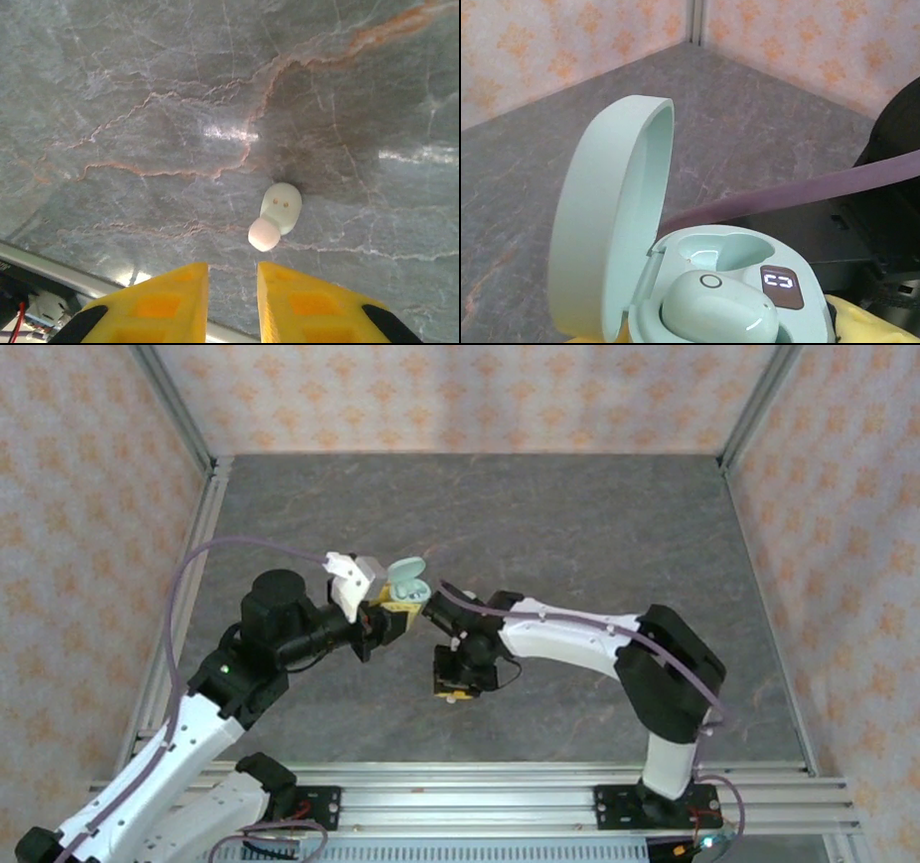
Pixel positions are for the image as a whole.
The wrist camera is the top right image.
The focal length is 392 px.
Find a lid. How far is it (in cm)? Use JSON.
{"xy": [608, 223], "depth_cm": 6.4}
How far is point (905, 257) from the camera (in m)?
0.144
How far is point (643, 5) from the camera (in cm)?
76.7
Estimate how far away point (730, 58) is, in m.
0.905
